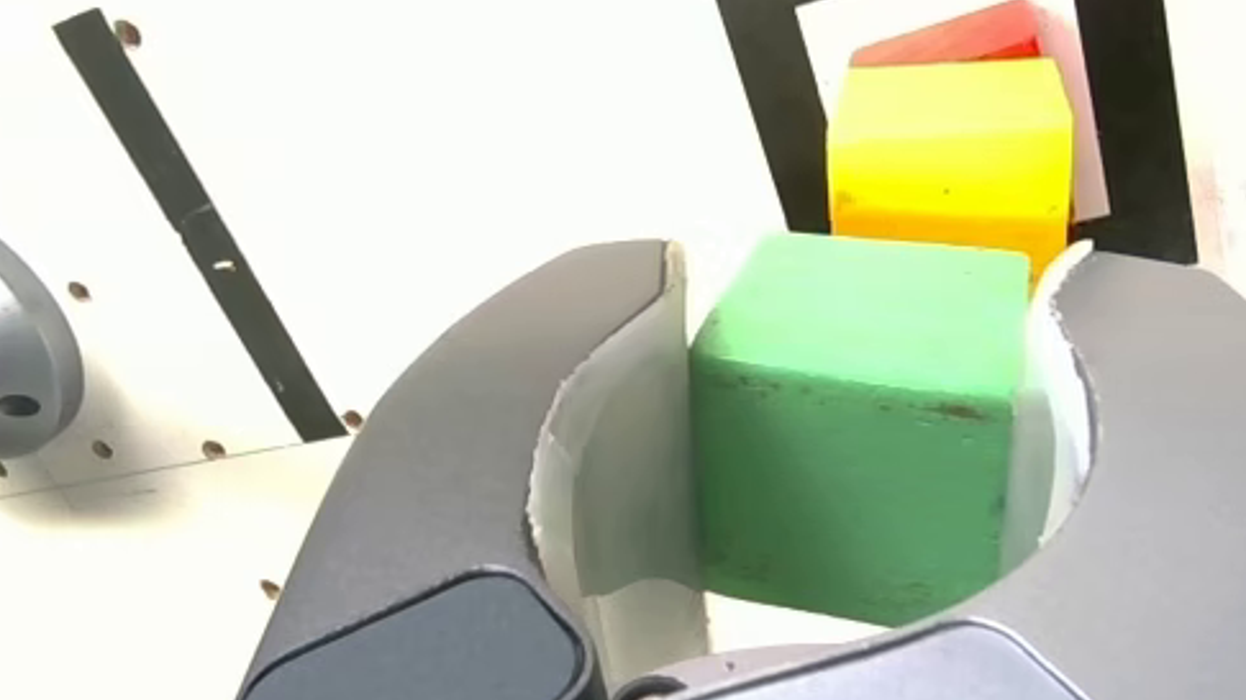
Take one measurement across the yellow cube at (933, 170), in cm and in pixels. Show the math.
Physical span: about 4.0 cm
Edges: (829, 170), (1070, 170)
Apparent span = 1070 - 829 = 241 px
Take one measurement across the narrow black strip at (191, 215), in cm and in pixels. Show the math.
Physical span: about 14.8 cm
Edges: (74, 17), (322, 436)
Apparent span = sqrt((322 - 74)^2 + (436 - 17)^2) = 487 px
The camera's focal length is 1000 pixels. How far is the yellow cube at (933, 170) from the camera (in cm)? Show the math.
Depth = focal length * physical span / apparent span = 1000 * 4.0 / 241 = 16.6 cm
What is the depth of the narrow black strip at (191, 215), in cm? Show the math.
Depth = focal length * physical span / apparent span = 1000 * 14.8 / 487 = 30.4 cm
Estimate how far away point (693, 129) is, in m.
0.261
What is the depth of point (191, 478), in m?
0.373
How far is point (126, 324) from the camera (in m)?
0.341
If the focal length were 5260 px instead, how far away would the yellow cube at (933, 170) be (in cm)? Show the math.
Depth = focal length * physical span / apparent span = 5260 * 4.0 / 241 = 87.3 cm
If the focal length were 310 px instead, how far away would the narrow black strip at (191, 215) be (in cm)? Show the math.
Depth = focal length * physical span / apparent span = 310 * 14.8 / 487 = 9.4 cm
